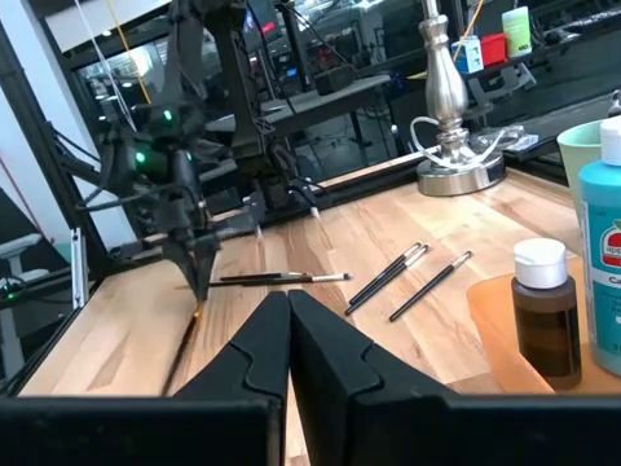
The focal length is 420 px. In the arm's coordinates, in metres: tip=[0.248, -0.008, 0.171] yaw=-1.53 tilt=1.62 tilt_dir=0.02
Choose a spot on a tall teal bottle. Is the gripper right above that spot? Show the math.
Tall teal bottle: at (620, 180)
Going straight down, the gripper lands: below the image
Error right in the image: about 0.178 m
Error up in the image: about 0.122 m
Image right, in the arm's axes = (cos(yaw), sin(yaw)) = (cos(-1.53), sin(-1.53)) = (0.041, -0.999)
Image up, in the arm's axes = (-sin(yaw), cos(yaw)) = (0.999, 0.041)
Move = error right * image right + error up * image up = 0.178 * (0.041, -0.999) + 0.122 * (0.999, 0.041) = (0.129, -0.173) m
Target = tip + move = (0.248, -0.008) + (0.129, -0.173) = (0.377, -0.181) m
Length of the move = sqrt(0.129^2 + (-0.173)^2) = 0.216 m
Lined up (within 0.02 m)? 0.216 >= 0.02, so no
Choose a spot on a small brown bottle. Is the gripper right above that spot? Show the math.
Small brown bottle: at (545, 297)
Going straight down, the gripper lands: below the image
Error right in the image: about 0.135 m
Error up in the image: about 0.128 m
Image right, in the arm's axes = (cos(yaw), sin(yaw)) = (cos(-1.53), sin(-1.53)) = (0.041, -0.999)
Image up, in the arm's axes = (-sin(yaw), cos(yaw)) = (0.999, 0.041)
Move = error right * image right + error up * image up = 0.135 * (0.041, -0.999) + 0.128 * (0.999, 0.041) = (0.133, -0.130) m
Target = tip + move = (0.248, -0.008) + (0.133, -0.130) = (0.381, -0.138) m
Length of the move = sqrt(0.133^2 + (-0.130)^2) = 0.186 m
Lined up (within 0.02 m)? 0.186 >= 0.02, so no
